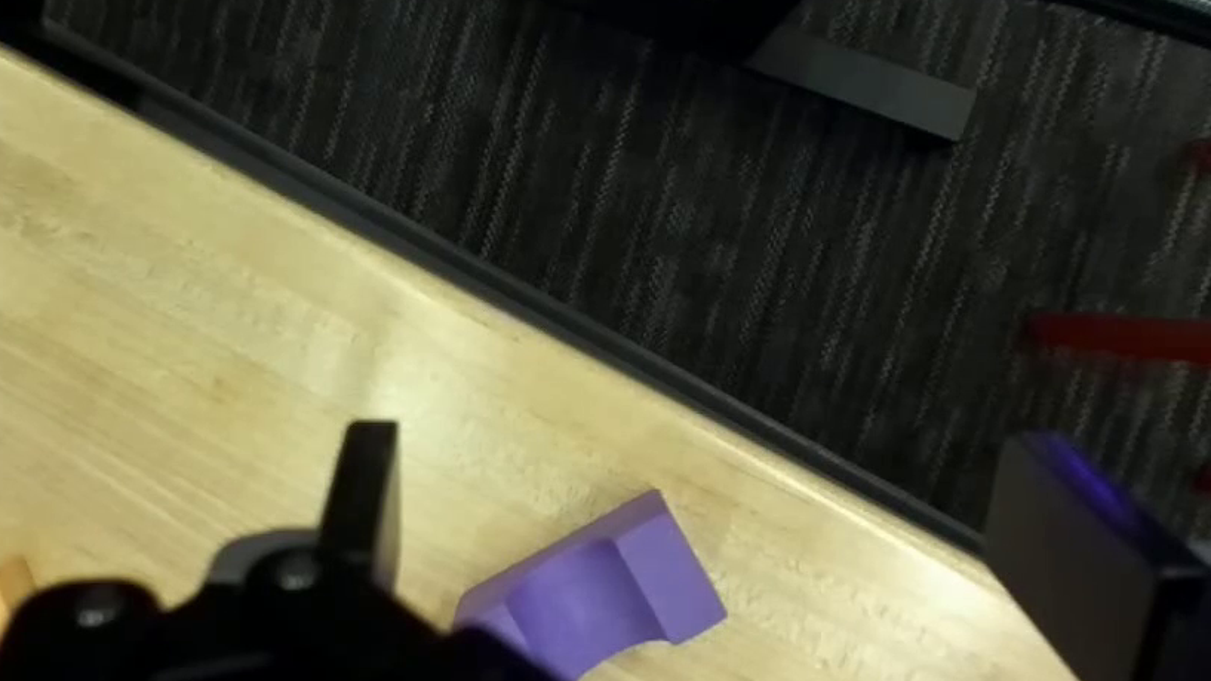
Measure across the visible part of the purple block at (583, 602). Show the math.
Physical size ≈ 4.0 cm
Edges: (551, 544), (613, 656)
Apparent size = √((613 - 551)² + (656 - 544)²) = 128 px
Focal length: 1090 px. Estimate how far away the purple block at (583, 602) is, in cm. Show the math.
Depth = focal length · physical size / apparent size = 1090 · 4.0 / 128 = 34.1 cm
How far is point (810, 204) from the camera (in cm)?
133.8
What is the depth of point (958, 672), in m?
0.36
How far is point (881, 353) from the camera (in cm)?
134.5
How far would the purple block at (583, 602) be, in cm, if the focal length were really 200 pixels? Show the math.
Depth = focal length · physical size / apparent size = 200 · 4.0 / 128 = 6.2 cm
